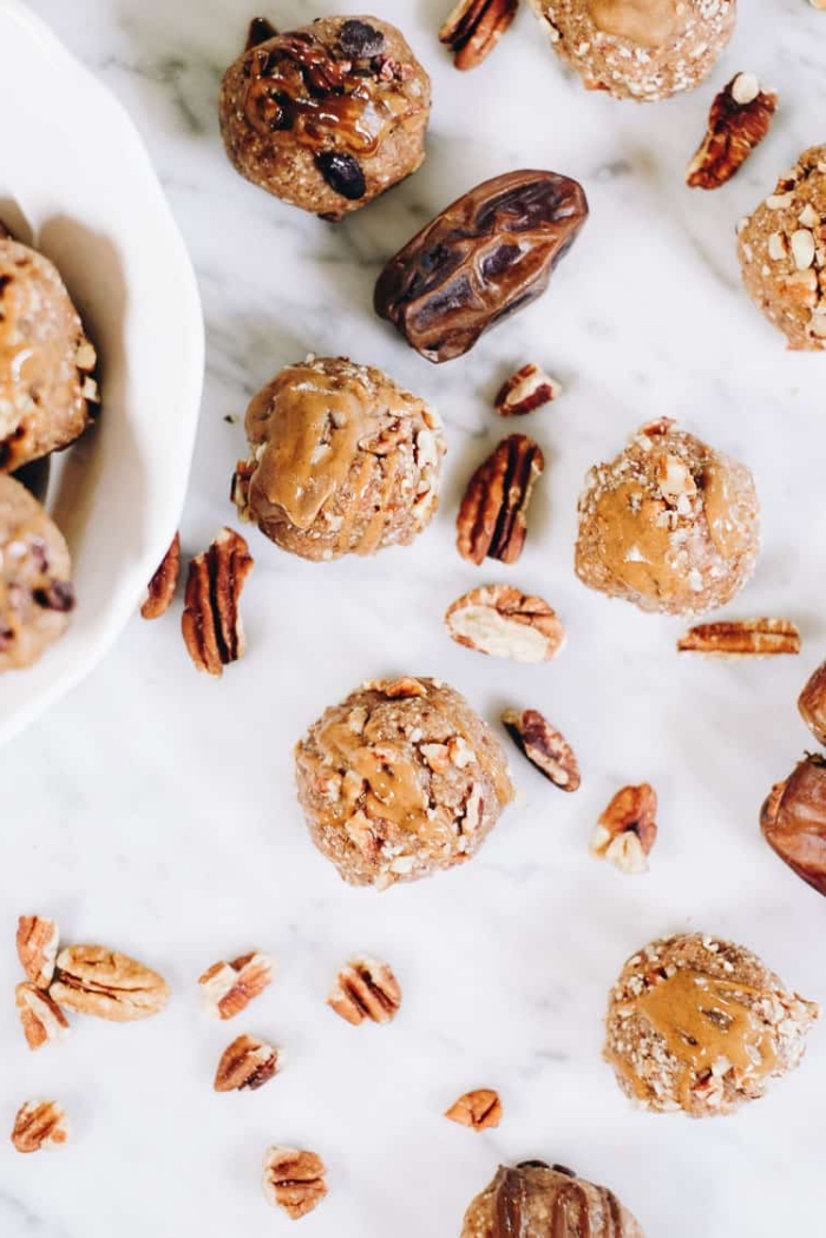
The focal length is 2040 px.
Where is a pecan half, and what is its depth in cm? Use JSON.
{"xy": [216, 603], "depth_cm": 38.3}
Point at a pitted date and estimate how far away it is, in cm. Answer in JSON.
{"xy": [480, 261], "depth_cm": 36.2}
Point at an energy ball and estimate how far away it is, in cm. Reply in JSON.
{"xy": [400, 782], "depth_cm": 35.8}
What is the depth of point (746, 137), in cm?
38.0
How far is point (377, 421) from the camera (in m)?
0.36
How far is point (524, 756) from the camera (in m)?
0.39
